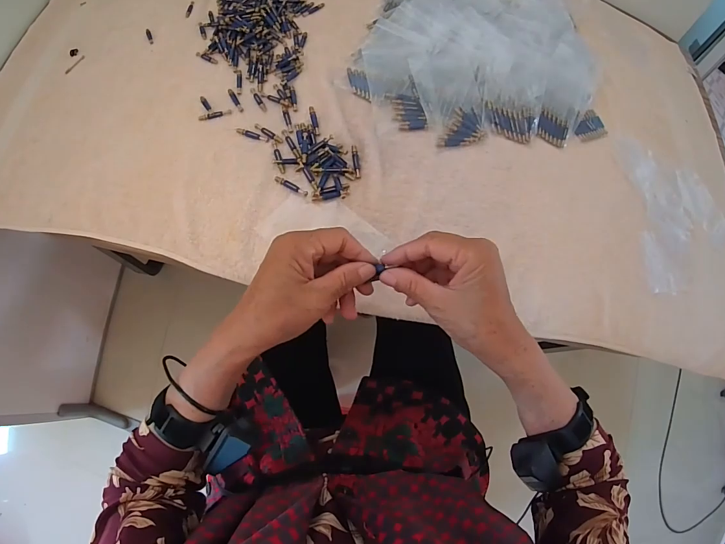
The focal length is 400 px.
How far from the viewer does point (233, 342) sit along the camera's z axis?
272mm

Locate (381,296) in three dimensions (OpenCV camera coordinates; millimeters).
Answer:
(19, 24, 384)

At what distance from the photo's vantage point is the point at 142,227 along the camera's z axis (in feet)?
1.26

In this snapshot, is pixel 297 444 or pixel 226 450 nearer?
pixel 226 450

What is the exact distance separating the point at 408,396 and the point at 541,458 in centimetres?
27.8

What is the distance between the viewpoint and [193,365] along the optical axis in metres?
0.29

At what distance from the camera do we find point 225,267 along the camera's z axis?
38.3cm

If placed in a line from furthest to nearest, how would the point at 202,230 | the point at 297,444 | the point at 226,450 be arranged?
the point at 297,444, the point at 202,230, the point at 226,450

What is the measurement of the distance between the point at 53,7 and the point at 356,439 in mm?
941

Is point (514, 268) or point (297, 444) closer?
point (514, 268)

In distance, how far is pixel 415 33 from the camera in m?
0.43

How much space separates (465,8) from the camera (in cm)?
44.0

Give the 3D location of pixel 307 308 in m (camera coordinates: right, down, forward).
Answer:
(-0.039, 0.026, 0.281)

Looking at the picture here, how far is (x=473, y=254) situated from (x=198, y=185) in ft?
0.96

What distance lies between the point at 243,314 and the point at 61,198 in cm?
32.4

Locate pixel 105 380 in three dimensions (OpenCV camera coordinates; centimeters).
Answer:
(-82.1, 35.9, 106.1)

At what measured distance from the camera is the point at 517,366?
28.1cm

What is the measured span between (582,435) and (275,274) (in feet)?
0.98

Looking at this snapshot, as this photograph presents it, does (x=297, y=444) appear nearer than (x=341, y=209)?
No

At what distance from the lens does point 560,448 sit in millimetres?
300

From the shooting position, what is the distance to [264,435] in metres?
0.49

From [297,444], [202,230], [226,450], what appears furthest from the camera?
[297,444]

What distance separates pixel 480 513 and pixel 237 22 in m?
0.63
